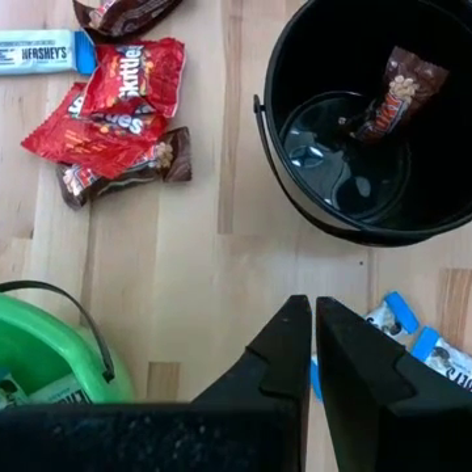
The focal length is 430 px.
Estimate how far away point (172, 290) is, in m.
0.314
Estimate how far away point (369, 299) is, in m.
0.331
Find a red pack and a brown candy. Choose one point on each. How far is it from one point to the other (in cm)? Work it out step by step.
Red pack: pixel (135, 79), depth ≈ 29.7 cm
Brown candy: pixel (168, 165), depth ≈ 30.5 cm
Gap across the image ≈ 6.3 cm
Depth gap = 30.5 − 29.7 = 0.8 cm
Straight-line distance = √(gap across the image² + depth gap²) = √(6.3² + 0.8²) = 6.4 cm
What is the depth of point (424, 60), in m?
0.275
